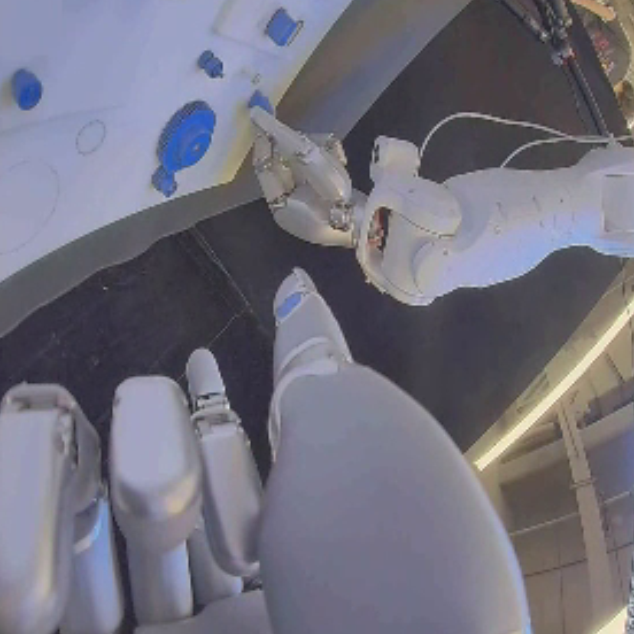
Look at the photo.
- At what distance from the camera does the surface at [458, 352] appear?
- roughly 110.8 centimeters
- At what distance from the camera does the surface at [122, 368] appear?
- roughly 67.1 centimeters
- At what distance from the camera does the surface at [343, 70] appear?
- roughly 43.1 centimeters
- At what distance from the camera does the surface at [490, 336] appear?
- roughly 109.5 centimeters
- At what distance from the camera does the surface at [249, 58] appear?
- roughly 25.8 centimeters
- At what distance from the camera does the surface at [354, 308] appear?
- roughly 107.3 centimeters
